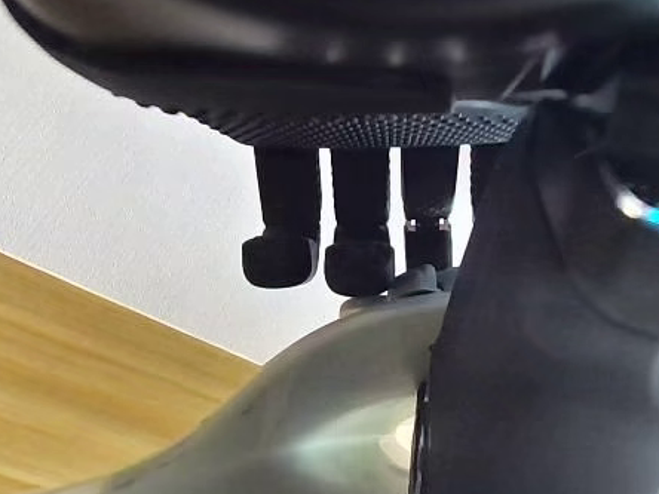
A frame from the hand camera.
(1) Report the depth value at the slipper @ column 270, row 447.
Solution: The camera is 10.5 cm from the slipper @ column 270, row 447.
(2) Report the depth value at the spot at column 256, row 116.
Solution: The camera is 7.1 cm from the spot at column 256, row 116.
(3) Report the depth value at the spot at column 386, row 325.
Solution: The camera is 9.5 cm from the spot at column 386, row 325.
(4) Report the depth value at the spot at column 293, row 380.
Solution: The camera is 10.3 cm from the spot at column 293, row 380.
